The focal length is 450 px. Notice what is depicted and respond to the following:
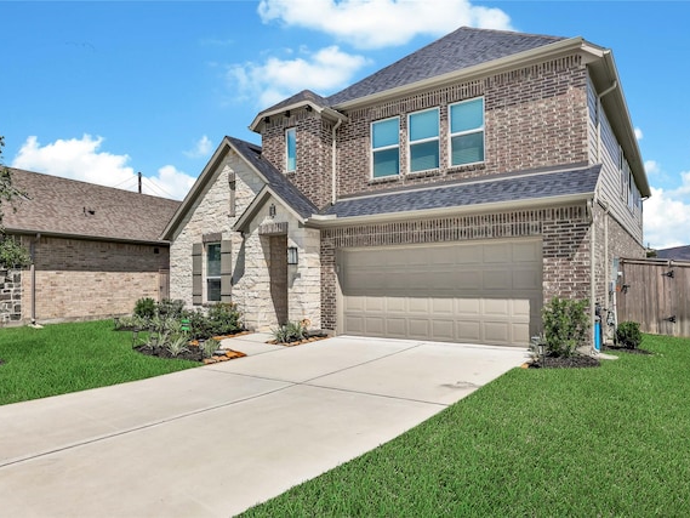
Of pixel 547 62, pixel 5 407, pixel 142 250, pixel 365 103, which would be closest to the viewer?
pixel 5 407

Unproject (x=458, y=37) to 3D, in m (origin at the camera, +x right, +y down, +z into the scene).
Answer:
(3.63, -7.06, 14.29)

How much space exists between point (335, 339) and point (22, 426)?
7684 mm

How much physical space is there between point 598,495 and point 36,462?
4.95 m

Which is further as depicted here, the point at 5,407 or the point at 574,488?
the point at 5,407

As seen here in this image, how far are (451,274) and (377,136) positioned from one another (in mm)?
5097

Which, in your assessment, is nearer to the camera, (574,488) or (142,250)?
(574,488)

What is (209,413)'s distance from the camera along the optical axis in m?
5.84

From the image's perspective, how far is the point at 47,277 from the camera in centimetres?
1709

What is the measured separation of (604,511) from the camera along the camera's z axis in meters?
3.17

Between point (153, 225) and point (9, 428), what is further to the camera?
point (153, 225)

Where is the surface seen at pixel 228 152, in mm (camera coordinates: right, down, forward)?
(-3789, -3477, 14845)

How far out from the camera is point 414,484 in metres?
3.60

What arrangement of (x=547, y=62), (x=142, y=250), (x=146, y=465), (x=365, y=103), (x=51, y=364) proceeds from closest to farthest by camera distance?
(x=146, y=465) → (x=51, y=364) → (x=547, y=62) → (x=365, y=103) → (x=142, y=250)

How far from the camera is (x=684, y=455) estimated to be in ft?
13.4

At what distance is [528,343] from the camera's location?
10007 millimetres

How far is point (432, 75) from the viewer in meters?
12.4

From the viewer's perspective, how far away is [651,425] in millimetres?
4857

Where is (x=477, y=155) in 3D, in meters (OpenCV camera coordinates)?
(3.51, -2.74, 11.92)

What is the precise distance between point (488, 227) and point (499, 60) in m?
4.26

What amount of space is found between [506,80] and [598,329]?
6.39m

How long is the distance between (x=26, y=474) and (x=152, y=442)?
3.56 ft

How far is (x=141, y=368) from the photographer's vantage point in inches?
344
